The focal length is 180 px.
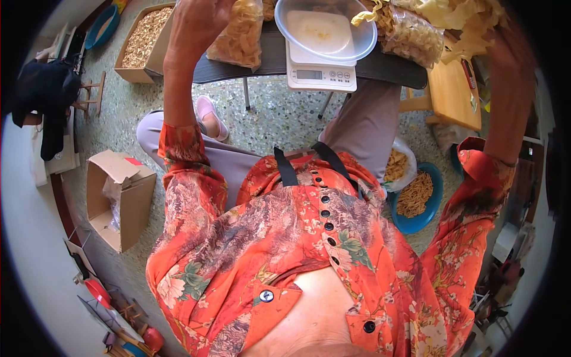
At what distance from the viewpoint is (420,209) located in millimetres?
923

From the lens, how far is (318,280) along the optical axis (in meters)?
0.151

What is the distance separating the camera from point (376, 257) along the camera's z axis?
187mm

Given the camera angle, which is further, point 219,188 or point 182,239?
point 219,188

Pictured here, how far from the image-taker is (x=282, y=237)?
0.219 m

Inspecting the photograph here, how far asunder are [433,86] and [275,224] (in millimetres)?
662

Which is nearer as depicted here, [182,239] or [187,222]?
[182,239]

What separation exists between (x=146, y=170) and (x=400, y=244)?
100.5cm

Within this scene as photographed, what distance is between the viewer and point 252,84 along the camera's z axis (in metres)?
0.783

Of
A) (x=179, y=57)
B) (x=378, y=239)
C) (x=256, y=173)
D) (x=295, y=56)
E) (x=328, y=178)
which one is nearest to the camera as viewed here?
(x=179, y=57)

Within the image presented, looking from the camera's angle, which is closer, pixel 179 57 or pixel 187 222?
pixel 179 57

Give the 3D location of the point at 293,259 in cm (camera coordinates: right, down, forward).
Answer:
(1.1, 8.8, 17.5)

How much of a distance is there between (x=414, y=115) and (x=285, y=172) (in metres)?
1.007

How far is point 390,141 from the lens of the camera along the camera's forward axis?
1.297 ft

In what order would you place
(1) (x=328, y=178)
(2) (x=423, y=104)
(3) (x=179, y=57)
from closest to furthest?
(3) (x=179, y=57), (1) (x=328, y=178), (2) (x=423, y=104)

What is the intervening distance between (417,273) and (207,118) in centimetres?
82.7

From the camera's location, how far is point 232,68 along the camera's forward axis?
0.304 m

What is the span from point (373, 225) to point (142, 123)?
51.0 centimetres

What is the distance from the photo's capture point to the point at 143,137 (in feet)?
1.070

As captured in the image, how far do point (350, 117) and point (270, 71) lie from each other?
0.237 metres

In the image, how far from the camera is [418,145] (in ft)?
2.983

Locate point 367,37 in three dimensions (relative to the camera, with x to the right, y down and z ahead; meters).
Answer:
(0.149, -0.242, 0.227)

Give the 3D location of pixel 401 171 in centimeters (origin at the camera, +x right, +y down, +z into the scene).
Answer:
(59.0, -1.5, 77.4)
